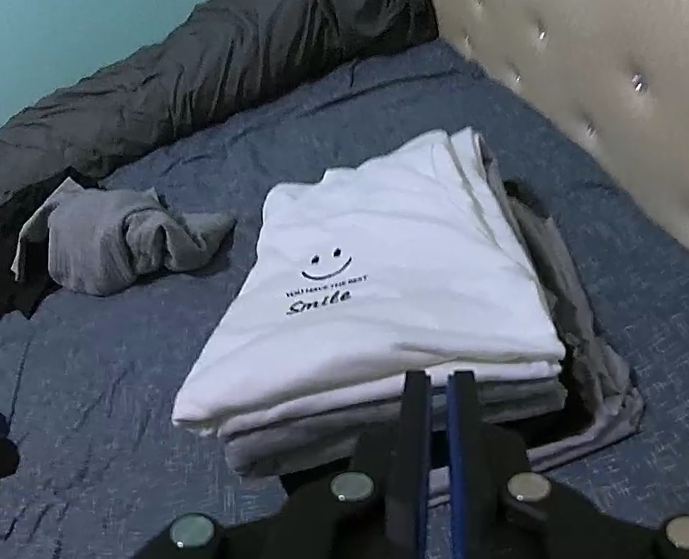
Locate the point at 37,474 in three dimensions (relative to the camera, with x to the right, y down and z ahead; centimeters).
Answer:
(-40.8, 24.9, 54.2)

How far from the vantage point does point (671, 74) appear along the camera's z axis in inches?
13.14

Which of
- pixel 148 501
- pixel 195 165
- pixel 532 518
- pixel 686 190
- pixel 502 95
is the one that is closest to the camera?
pixel 532 518

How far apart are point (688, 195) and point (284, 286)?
361 millimetres

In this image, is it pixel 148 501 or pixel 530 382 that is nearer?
pixel 530 382

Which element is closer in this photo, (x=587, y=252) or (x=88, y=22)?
(x=587, y=252)

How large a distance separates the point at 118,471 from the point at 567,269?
0.522m

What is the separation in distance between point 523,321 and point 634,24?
0.297 meters

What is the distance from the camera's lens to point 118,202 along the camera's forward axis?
731 mm

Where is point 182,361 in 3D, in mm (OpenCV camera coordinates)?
(-199, 100, 598)

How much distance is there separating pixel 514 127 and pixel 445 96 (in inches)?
7.11

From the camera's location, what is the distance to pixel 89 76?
3.859ft

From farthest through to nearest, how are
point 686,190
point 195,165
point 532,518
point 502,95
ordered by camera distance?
1. point 195,165
2. point 502,95
3. point 686,190
4. point 532,518

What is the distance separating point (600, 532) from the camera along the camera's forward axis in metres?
0.065

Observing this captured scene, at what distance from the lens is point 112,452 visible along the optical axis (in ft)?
1.758

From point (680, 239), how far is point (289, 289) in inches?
14.47

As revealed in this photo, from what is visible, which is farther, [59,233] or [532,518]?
[59,233]

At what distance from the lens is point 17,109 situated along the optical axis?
1.221 m

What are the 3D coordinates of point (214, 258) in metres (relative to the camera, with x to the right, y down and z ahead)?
(-0.188, -0.028, 0.722)

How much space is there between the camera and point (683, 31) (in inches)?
11.66

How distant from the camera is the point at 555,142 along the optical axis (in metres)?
0.578

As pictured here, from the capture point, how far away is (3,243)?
2.941 ft

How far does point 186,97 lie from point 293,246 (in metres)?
0.736
